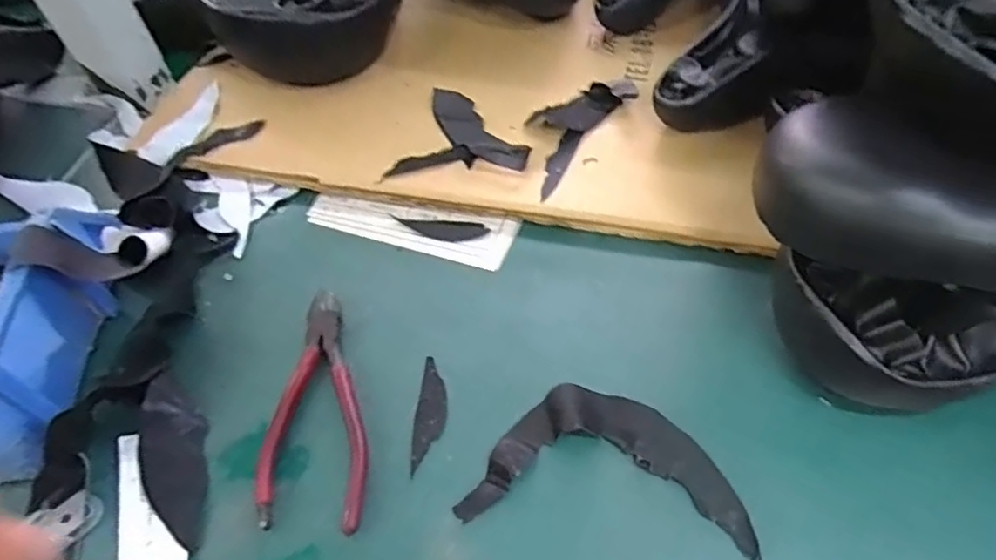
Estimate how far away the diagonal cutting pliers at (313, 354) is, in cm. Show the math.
Edge pixels: (324, 291), (262, 528)
Actual size across the view ≈ 14.4 cm
Size in pixels = √((324 - 262)² + (528 - 291)²) = 245 px
Focal length ≈ 630 px
Depth = focal length × actual size / size in pixels = 630 × 14.4 / 245 = 37.0 cm
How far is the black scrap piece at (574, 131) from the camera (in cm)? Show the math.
Edge pixels: (637, 88), (540, 198)
Actual size across the view ≈ 11.6 cm
Size in pixels = √((637 - 540)² + (198 - 88)²) = 147 px
Depth = focal length × actual size / size in pixels = 630 × 11.6 / 147 = 49.7 cm
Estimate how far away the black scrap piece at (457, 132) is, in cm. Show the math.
Edge pixels: (384, 172), (527, 162)
Actual size across the view ≈ 11.1 cm
Size in pixels = √((527 - 384)² + (172 - 162)²) = 143 px
Depth = focal length × actual size / size in pixels = 630 × 11.1 / 143 = 48.9 cm
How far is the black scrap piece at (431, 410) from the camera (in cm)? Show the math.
Edge pixels: (434, 359), (411, 477)
Actual size across the view ≈ 7.2 cm
Size in pixels = √((434 - 411)² + (477 - 359)²) = 120 px
Depth = focal length × actual size / size in pixels = 630 × 7.2 / 120 = 37.8 cm
